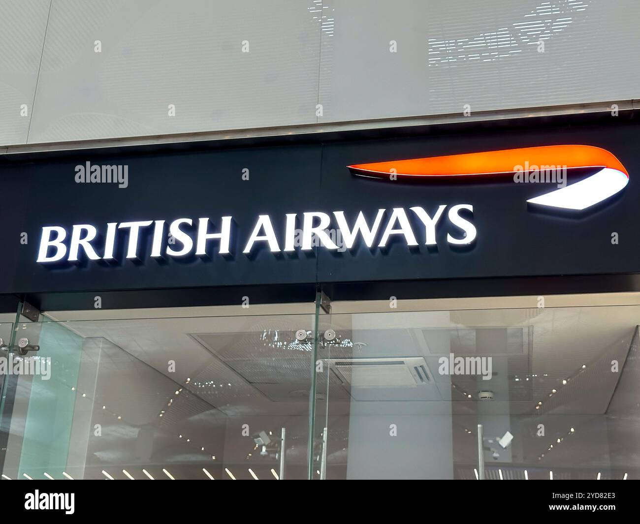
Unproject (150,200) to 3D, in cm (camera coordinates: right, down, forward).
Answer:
(-111, -40, 445)

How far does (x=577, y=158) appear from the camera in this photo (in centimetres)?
398

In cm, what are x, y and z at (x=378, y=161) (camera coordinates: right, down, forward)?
(37, -63, 426)

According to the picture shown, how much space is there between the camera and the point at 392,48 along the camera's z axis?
445 cm

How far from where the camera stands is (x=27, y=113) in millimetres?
4855

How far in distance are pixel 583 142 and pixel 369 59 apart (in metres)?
1.45

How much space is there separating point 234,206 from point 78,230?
1053 millimetres

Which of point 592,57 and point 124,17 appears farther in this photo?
point 124,17

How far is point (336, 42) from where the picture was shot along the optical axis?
4523 mm

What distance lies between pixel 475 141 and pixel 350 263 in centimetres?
111

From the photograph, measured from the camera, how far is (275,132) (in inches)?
173

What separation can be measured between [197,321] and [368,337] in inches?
41.8

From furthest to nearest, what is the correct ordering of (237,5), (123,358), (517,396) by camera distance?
(237,5) → (123,358) → (517,396)

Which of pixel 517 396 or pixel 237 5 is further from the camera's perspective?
pixel 237 5

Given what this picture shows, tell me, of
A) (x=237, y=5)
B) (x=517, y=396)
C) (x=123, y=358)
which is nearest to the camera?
(x=517, y=396)

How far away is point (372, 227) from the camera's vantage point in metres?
4.05

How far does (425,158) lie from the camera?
13.8 feet

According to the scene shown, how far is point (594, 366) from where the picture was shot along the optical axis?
345cm

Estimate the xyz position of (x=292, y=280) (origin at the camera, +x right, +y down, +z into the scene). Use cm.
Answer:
(-16, 11, 400)

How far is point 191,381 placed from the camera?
153 inches

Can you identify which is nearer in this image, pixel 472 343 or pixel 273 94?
pixel 472 343

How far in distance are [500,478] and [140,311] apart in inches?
94.5

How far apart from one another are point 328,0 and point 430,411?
2826 millimetres
